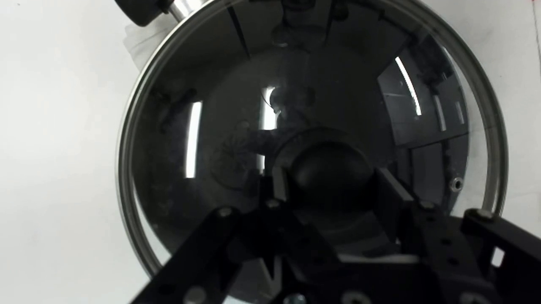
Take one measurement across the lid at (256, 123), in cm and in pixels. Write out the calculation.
Actual size: about 24.7 cm
Edges: (119, 148), (488, 83)
Size in the image = sqrt((488 - 119)^2 + (148 - 83)^2) = 375 px
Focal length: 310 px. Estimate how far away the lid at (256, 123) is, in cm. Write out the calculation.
Depth = focal length * actual size / size in the image = 310 * 24.7 / 375 = 20.4 cm
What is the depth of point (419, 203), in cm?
12.8
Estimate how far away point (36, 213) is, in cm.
34.7
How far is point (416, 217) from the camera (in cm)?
11.8
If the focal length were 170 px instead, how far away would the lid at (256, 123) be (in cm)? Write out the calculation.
Depth = focal length * actual size / size in the image = 170 * 24.7 / 375 = 11.2 cm
